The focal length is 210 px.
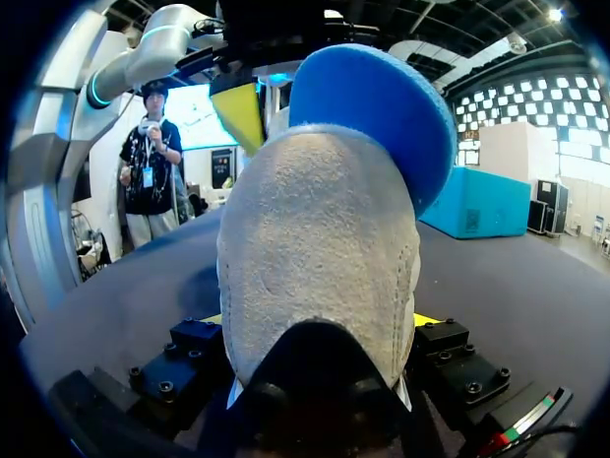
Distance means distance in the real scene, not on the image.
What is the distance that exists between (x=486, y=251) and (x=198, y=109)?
2.153m

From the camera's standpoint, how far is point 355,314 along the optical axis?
5.2cm

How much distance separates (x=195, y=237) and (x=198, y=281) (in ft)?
0.670

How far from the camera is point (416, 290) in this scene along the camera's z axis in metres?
0.184

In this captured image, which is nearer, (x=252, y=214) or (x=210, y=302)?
(x=252, y=214)

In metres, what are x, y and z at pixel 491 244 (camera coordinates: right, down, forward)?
(0.361, 0.028, 0.281)

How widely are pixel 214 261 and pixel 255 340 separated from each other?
0.248 m

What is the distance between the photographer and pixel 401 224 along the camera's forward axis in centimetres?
5.9

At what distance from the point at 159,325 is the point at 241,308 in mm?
146

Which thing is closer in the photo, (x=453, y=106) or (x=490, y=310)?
(x=490, y=310)

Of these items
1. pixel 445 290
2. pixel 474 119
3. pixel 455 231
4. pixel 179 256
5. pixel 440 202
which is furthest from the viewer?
pixel 474 119

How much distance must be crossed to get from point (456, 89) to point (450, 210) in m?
7.108

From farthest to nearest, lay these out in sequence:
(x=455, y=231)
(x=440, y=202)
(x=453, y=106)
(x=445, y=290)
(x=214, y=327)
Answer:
(x=453, y=106), (x=440, y=202), (x=455, y=231), (x=445, y=290), (x=214, y=327)

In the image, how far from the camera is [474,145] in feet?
13.001

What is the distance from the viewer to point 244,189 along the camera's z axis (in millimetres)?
62

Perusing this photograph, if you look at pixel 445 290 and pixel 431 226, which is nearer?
pixel 445 290

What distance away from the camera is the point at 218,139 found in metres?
1.649

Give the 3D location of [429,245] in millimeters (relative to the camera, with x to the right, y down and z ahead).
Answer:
(209, 27, 303)

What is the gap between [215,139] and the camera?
1.641 meters

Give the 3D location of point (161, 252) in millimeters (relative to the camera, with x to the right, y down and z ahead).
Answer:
(-257, 40, 305)

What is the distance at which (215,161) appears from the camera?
13.564ft

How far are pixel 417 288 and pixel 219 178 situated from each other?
183.82 inches

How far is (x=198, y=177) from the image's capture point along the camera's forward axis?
3.762 m
